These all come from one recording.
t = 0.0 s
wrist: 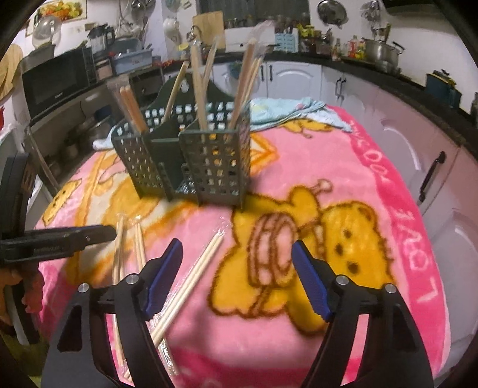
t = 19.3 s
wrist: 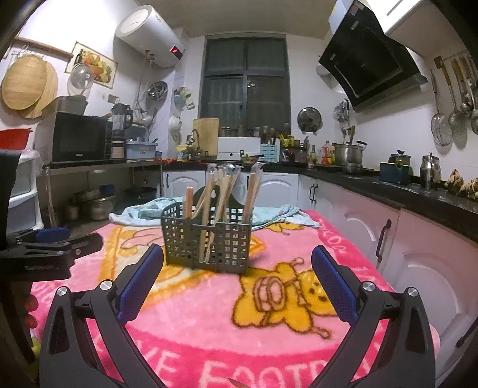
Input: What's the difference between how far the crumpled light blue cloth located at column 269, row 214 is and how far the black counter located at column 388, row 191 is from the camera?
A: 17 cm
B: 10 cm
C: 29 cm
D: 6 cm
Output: C: 29 cm
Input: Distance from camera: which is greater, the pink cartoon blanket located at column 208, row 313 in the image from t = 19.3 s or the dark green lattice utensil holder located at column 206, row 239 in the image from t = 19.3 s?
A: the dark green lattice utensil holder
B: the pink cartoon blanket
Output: A: the dark green lattice utensil holder
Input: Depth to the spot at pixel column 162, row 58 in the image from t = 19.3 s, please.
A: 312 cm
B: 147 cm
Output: B: 147 cm
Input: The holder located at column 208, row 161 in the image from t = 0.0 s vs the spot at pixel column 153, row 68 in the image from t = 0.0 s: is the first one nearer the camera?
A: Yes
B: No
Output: A: Yes
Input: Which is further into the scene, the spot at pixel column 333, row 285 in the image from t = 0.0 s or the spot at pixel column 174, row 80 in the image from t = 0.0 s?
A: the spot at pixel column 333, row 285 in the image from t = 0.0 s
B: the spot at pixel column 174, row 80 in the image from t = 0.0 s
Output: B: the spot at pixel column 174, row 80 in the image from t = 0.0 s
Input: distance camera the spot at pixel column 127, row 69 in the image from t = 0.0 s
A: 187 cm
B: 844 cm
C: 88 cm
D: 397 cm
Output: C: 88 cm
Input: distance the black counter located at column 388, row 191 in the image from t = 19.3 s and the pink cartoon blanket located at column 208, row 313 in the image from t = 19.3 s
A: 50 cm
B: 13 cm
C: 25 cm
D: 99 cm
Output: A: 50 cm
